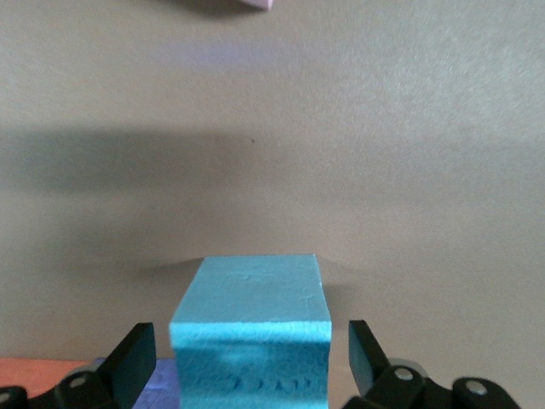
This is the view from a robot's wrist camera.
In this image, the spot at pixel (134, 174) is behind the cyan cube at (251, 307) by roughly 4.2 cm.
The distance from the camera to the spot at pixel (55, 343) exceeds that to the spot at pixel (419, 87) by 4.0 cm.
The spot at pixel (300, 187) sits 16.7 cm from the camera.
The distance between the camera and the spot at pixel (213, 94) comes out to 15.6 cm.
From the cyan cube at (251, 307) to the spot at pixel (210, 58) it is 11.3 cm.
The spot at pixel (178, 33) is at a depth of 15.0 cm.
